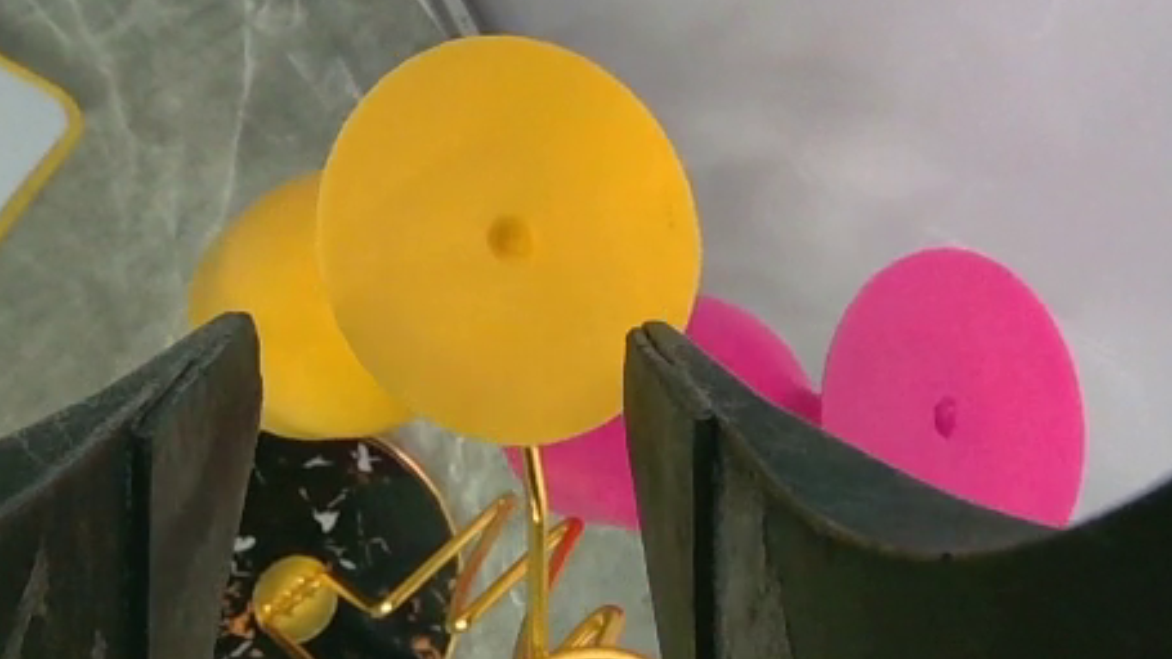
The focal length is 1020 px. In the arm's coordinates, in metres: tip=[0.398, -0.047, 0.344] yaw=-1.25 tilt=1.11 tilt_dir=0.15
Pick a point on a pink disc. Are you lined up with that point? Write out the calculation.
Pink disc: pixel (951, 382)
Spot straight below the gripper: (408, 340)
Offset right in the image ≈ 0.124 m
Offset up in the image ≈ -0.004 m
Image right, in the arm's axes = (cos(yaw), sin(yaw)) = (cos(-1.25), sin(-1.25)) = (0.315, -0.949)
Image up, in the arm's axes = (-sin(yaw), cos(yaw)) = (0.949, 0.315)
Move = offset right · image right + offset up · image up = 0.124 · (0.315, -0.949) + (-0.004) · (0.949, 0.315) = (0.035, -0.119) m
New position = tip + move = (0.398, -0.047) + (0.035, -0.119) = (0.433, -0.166) m
Distance to move = √(0.035² + (-0.119)²) = 0.124 m
Lined up (within 0.02 m)? 0.124 ≥ 0.02, so no
